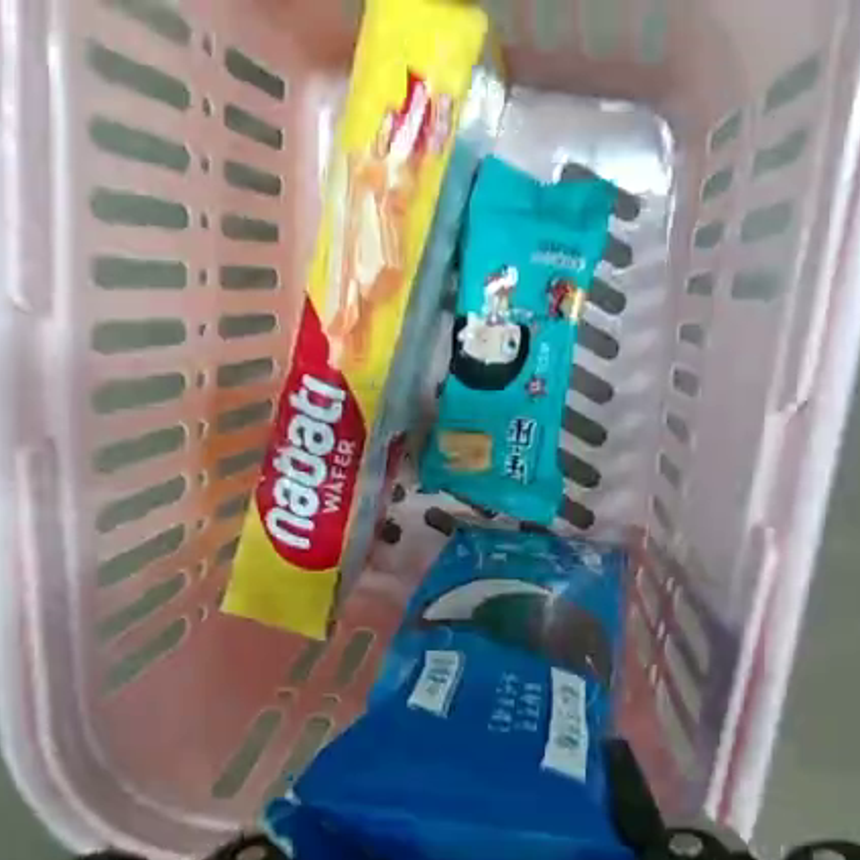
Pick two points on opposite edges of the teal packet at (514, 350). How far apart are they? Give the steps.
Real size ≈ 12.3 cm
Endpoints: (486, 507), (546, 183)
Size in pixels = √((546 − 486)² + (507 − 183)²) = 330 px
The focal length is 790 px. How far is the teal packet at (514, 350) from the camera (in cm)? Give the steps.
Distance = focal length × real size / size in pixels = 790 × 12.3 / 330 = 29.4 cm
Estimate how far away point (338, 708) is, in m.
0.283
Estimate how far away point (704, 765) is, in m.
0.208
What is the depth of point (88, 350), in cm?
20.0
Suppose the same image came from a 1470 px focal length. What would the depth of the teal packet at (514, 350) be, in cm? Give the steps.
Distance = focal length × real size / size in pixels = 1470 × 12.3 / 330 = 54.8 cm
